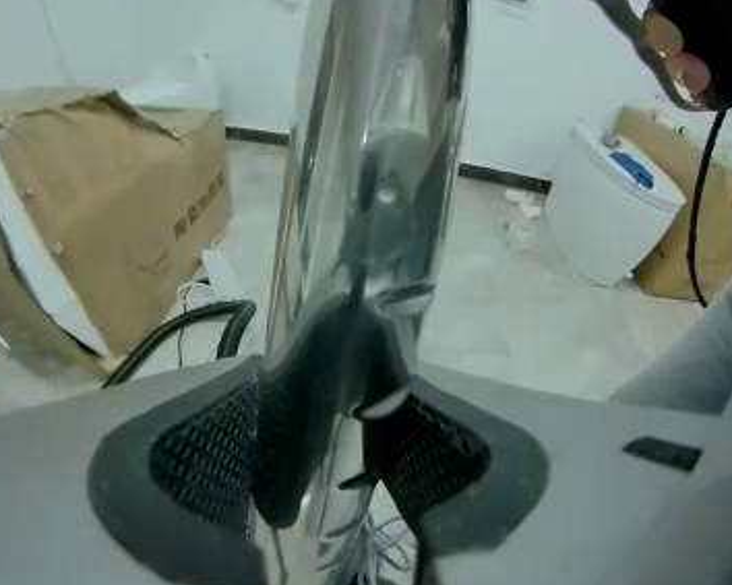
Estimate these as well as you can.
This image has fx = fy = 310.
[request] I want to know how far the surface at (x=199, y=13) is from the camera. Measure in cm. No need to be exact.
[reply] 107 centimetres
[request] i need the depth for the surface at (x=137, y=275)
Measure in cm. No need to be exact.
[reply] 65 centimetres
[request] Any idea how far the surface at (x=489, y=224) is from the surface at (x=187, y=247) (cm)? No need to be exact.
[reply] 126 centimetres
[request] Distance of the surface at (x=582, y=164) relative to the surface at (x=224, y=54) (cm)? No need to be exact.
[reply] 191 centimetres
[request] Work out which of the surface at (x=582, y=164) and the surface at (x=187, y=247) is closer to the camera.
[reply] the surface at (x=187, y=247)
[request] For this image, is the surface at (x=224, y=54) less than 300 centimetres away from the camera? Return a boolean.
[reply] true
[request] What's the z-distance of the surface at (x=489, y=224) from the camera (cm)? No need to be exact.
[reply] 141 centimetres
